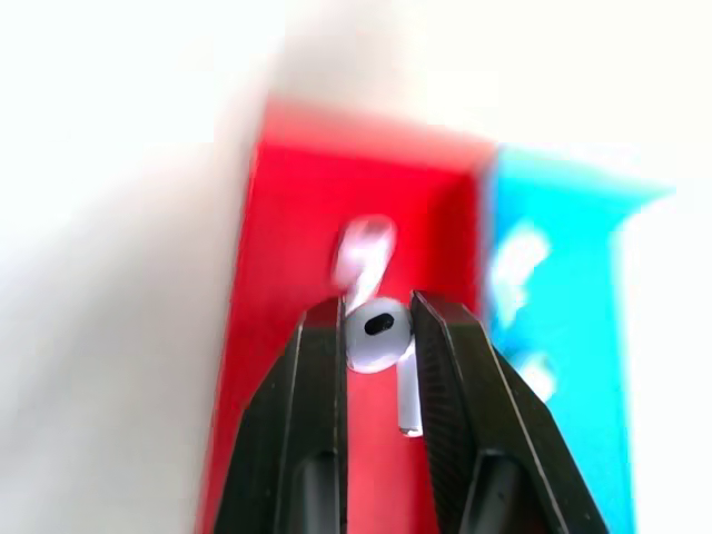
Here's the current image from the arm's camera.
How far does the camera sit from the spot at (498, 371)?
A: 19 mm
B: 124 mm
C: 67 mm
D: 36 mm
C
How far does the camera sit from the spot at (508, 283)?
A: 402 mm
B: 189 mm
B
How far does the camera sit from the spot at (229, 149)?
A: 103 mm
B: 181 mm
B
